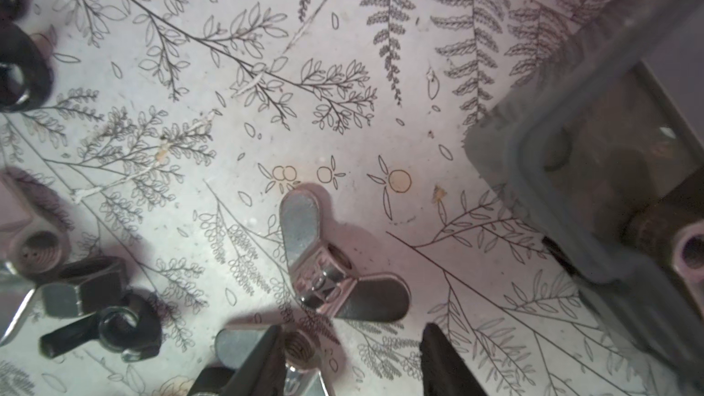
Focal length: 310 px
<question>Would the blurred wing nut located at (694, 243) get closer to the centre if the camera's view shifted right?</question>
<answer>Yes</answer>
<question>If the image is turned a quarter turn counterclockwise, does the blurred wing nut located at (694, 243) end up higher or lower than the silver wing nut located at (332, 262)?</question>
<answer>Higher</answer>
